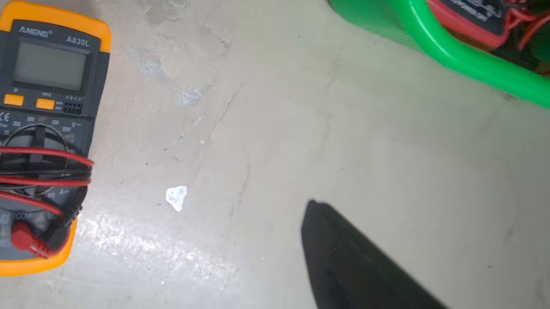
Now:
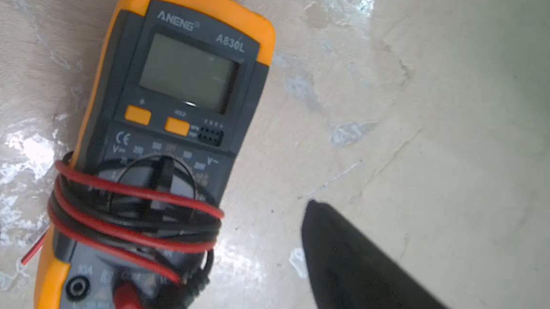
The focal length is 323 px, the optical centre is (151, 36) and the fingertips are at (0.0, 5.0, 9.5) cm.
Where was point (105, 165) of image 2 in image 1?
out of view
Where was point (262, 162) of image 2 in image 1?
[133, 128]
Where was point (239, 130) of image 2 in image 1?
[94, 100]
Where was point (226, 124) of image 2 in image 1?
[83, 97]
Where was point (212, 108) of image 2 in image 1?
[74, 89]
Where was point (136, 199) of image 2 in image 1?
[21, 159]
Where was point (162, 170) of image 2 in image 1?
[36, 135]
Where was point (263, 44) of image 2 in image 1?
[103, 38]
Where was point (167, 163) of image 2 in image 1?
[40, 130]
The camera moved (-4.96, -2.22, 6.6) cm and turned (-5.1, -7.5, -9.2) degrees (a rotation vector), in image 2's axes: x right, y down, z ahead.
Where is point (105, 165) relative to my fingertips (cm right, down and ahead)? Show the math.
Match in image 1: out of view, so can't triangulate
Estimated depth ≈ 12.3 cm
Right of the camera ≈ -1.8 cm
Down from the camera ≈ 4.6 cm
Offset = (right, down, depth) - fingertips = (-1.8, 4.6, 12.3) - (0.0, 5.0, 9.5) = (-1.8, -0.4, 2.8) cm
Is that point where the fingertips would close? no
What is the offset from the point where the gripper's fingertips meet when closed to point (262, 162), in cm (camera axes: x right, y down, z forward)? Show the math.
Match in image 1: (133, 128)
Lens distortion: small
Corrected for the turn = (133, 128) rotated by (5.1, 7.5, 9.2) degrees = (163, 97)
Disparity in x = 163 - 262 = -99 px
Pixels from centre = 163 - 151 = 12 px
Depth = (focal length * move right - pixels from centre * move ahead) / disparity = (323 * (-4.96) - 12 * 6.6) / (-99) = (-1602.08 - 79.2) / (-99) = -1681.28 / (-99) = 17.0 cm
Right of the camera ≈ 5.9 cm
Down from the camera ≈ 6.3 cm
Offset = (right, down, depth) - fingertips = (5.9, 6.3, 17.0) - (0.0, 5.0, 9.5) = (5.9, 1.3, 7.5) cm
Is that point where the fingertips would close? no
